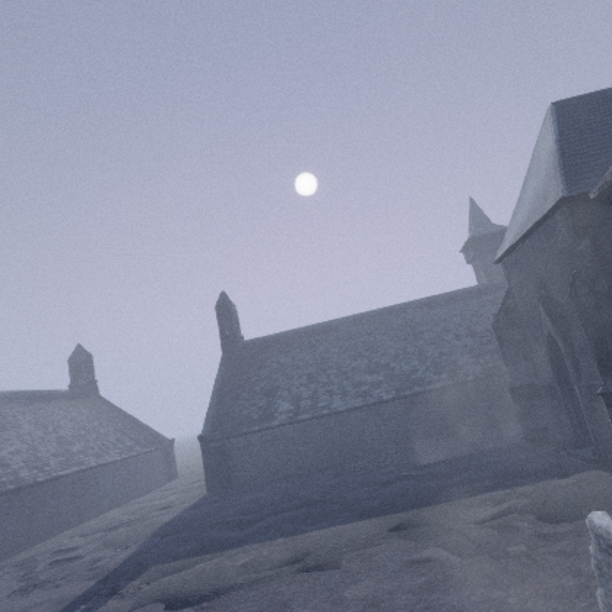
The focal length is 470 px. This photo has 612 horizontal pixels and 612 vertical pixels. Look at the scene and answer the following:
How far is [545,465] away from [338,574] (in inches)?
347

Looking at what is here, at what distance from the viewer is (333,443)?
2700 cm

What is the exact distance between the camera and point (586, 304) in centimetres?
1168

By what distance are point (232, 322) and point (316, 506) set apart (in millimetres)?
19359

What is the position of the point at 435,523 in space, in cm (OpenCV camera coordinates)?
(342, 566, 1222)

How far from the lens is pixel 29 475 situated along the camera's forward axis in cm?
2580

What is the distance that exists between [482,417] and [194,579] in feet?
60.9

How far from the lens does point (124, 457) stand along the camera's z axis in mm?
34013

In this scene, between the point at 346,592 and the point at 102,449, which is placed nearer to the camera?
the point at 346,592

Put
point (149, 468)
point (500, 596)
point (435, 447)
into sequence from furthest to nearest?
1. point (149, 468)
2. point (435, 447)
3. point (500, 596)

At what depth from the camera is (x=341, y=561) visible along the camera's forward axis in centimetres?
1119

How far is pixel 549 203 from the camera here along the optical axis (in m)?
13.9

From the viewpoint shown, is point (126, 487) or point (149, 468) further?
point (149, 468)

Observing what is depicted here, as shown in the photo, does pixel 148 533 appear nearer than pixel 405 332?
Yes

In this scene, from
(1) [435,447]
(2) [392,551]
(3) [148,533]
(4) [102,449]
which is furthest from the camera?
(4) [102,449]

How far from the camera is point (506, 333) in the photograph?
1922 centimetres

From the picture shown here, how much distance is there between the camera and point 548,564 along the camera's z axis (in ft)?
27.5

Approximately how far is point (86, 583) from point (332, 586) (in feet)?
29.8

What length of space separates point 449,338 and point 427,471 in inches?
488

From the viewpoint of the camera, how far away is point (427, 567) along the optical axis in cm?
961

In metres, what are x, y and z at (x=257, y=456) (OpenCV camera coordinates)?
(-2.71, 8.68, 27.52)

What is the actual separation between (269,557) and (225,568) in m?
1.19

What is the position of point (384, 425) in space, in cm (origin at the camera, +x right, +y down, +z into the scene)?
(458, 680, 2672)
